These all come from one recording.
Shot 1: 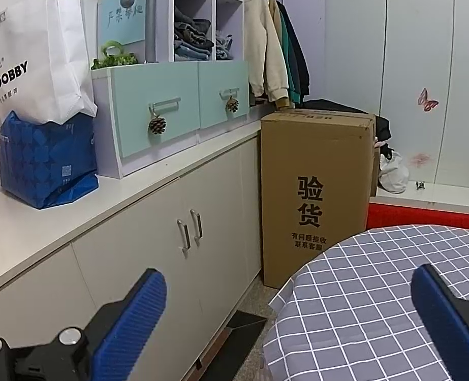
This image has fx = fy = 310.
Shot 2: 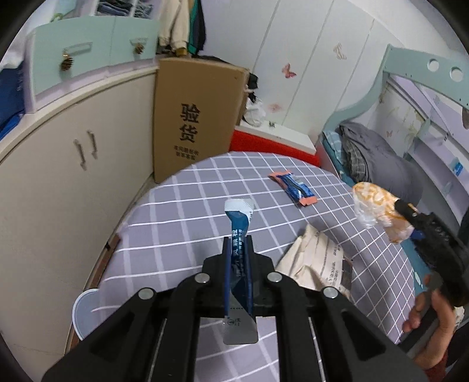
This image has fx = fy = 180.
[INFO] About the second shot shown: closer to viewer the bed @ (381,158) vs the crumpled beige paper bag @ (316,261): the crumpled beige paper bag
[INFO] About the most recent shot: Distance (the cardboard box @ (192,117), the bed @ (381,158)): 126 cm
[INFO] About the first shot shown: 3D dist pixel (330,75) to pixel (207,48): 91 cm
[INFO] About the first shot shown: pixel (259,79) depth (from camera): 130 cm
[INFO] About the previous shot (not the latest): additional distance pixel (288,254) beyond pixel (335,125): 30 cm
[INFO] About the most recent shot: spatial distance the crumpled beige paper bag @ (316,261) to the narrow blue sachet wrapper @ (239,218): 15 cm
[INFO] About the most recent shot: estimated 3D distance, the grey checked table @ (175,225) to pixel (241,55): 147 cm
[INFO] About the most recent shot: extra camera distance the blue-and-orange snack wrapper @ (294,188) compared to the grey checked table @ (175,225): 9 cm
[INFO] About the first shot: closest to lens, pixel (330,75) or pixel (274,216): pixel (274,216)
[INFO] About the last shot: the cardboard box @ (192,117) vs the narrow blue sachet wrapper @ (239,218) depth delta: 74 cm
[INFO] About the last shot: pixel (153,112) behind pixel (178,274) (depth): 72 cm
